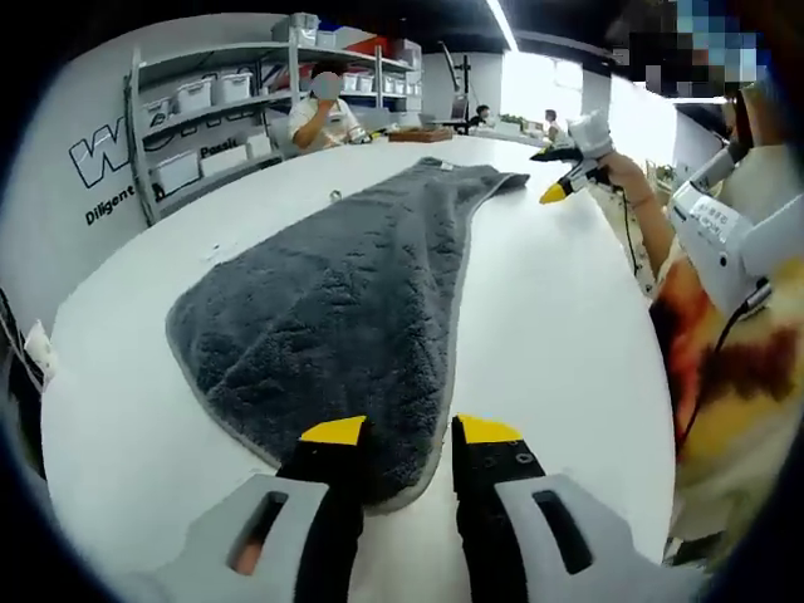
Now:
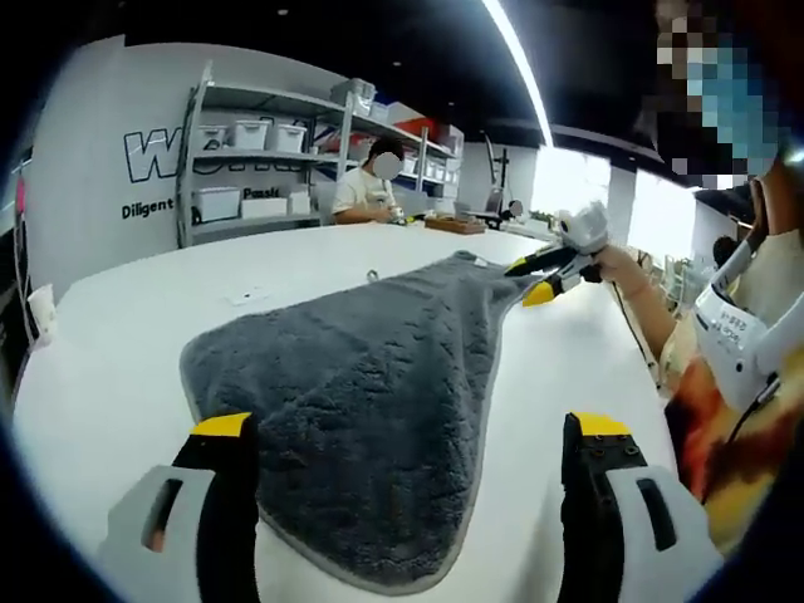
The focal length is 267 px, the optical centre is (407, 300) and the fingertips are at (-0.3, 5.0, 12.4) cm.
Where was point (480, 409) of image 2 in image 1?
[449, 307]
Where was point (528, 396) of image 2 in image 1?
[500, 291]
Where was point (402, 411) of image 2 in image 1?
[370, 320]
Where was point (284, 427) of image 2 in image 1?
[258, 357]
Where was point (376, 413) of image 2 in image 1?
[344, 326]
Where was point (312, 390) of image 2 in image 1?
[280, 315]
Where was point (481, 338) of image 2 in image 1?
[448, 237]
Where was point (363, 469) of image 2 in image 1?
[336, 384]
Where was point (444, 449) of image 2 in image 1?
[410, 349]
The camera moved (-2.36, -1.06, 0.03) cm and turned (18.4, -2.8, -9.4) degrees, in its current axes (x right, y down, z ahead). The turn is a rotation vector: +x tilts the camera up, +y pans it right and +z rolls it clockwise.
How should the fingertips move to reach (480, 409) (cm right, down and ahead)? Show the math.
In image 1: (449, 307)
Lens distortion: too large to triangulate
Depth ≈ 20.0 cm
Right of the camera ≈ 6.0 cm
Down from the camera ≈ 9.0 cm
Offset = (right, down, depth) − fingertips = (6.0, 9.0, 20.0) − (-0.3, 5.0, 12.4) = (6.3, 4.0, 7.6) cm
Would closing now pinch that exact spot? no
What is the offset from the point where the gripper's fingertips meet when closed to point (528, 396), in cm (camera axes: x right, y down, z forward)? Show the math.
In image 1: (500, 291)
Lens distortion: too large to triangulate
Depth ≈ 22.8 cm
Right of the camera ≈ 11.8 cm
Down from the camera ≈ 9.3 cm
Offset = (right, down, depth) − fingertips = (11.8, 9.3, 22.8) − (-0.3, 5.0, 12.4) = (12.1, 4.3, 10.4) cm
Would closing now pinch that exact spot? no
